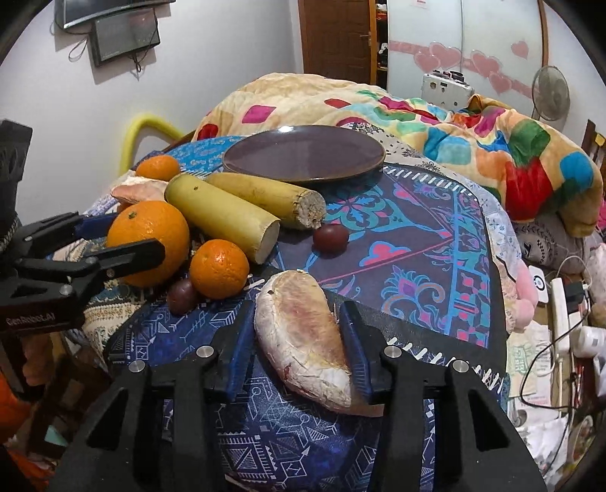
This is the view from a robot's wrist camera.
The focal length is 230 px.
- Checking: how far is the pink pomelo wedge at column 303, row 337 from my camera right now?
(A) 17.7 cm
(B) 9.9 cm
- (B)
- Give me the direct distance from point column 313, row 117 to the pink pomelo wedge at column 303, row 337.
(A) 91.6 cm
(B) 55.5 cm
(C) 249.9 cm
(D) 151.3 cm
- (B)
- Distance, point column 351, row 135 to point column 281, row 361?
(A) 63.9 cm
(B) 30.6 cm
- (B)
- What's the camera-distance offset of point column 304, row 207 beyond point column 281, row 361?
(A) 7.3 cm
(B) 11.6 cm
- (A)
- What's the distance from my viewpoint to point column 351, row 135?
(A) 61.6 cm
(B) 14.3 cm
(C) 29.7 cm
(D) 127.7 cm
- (C)
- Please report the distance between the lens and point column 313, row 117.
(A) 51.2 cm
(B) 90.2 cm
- (A)
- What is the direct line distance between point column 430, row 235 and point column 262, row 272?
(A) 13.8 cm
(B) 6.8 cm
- (A)
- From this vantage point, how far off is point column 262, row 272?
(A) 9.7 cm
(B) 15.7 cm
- (B)
